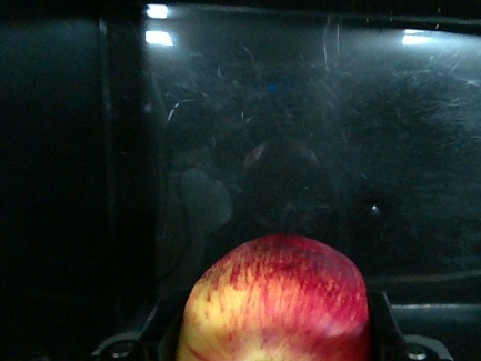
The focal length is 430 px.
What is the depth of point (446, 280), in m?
0.26
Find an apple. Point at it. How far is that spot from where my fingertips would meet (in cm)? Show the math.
Where the fingertips would meet: at (279, 325), depth ≈ 16.4 cm
Apple: at (277, 337), depth ≈ 12.4 cm
Forward = object depth - fingertip depth = 12.4 - 16.4 = -4.0 cm
Right of the fingertips ≈ 0.2 cm
Down from the fingertips ≈ -1.2 cm
Distance = √(forward² + right² + down²) = √((-4.0)² + 0.2² + (-1.2)²) = 4.2 cm
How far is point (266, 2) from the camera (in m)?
0.21
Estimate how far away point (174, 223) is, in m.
0.25
